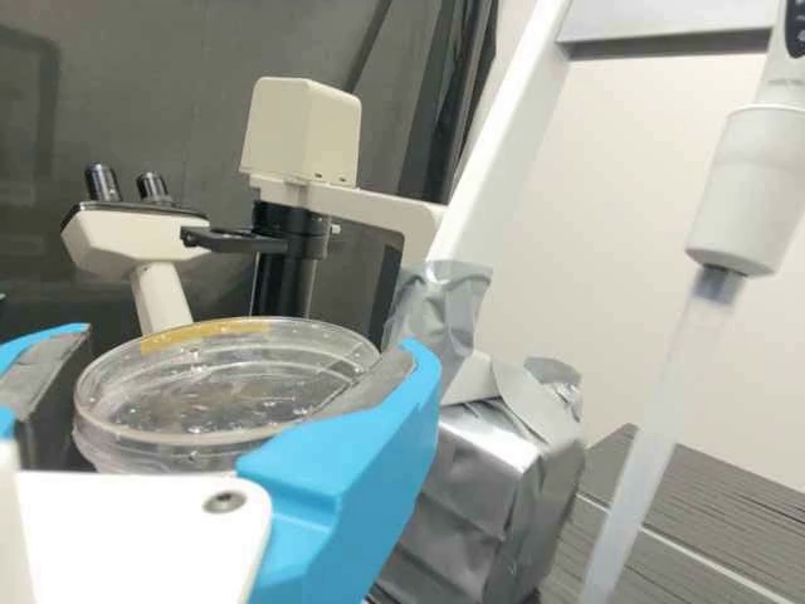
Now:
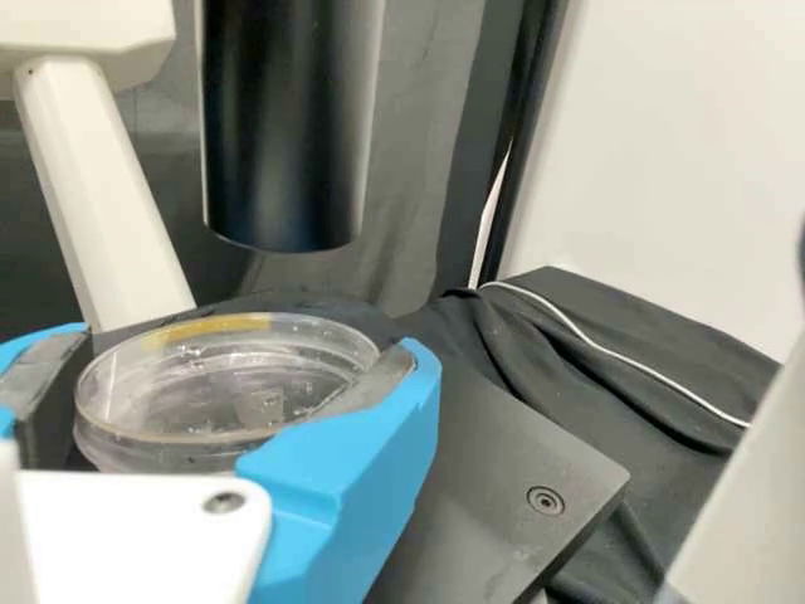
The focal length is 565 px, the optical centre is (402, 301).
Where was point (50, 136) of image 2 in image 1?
[152, 299]
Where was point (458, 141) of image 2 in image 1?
[375, 297]
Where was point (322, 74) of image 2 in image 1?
[293, 289]
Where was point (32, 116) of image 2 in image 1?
[142, 289]
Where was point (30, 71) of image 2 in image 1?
[144, 268]
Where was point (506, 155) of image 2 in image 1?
hidden
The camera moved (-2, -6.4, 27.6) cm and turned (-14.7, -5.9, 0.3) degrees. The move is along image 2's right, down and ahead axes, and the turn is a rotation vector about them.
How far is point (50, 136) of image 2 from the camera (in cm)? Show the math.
Match in image 1: (152, 299)
Lens distortion: small
Without the rotation = (152, 299) rotated by (14.7, 5.9, -0.3) degrees = (212, 155)
Parallax in x = 212 - 50 = 162 px
Pixels from centre = 212 - 402 = -190 px
Depth = (focal length * move right - pixels from centre * move ahead) / parallax = (565 * (-2) - (-190) * 27.6) / 162 = (-1130 - (-5244)) / 162 = 4114 / 162 = 25.4 cm
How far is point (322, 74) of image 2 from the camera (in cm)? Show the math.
Match in image 1: (293, 289)
Lens distortion: small
Without the rotation = (293, 289) rotated by (14.7, 5.9, -0.3) degrees = (349, 141)
Parallax in y = 141 - 74 = 67 px
Pixels from centre = 141 - 301 = -160 px
Depth = (focal length * move down - pixels from centre * move ahead) / parallax = (565 * (-6.4) - (-160) * 27.6) / 67 = (-3616 - (-4416)) / 67 = 800 / 67 = 11.9 cm
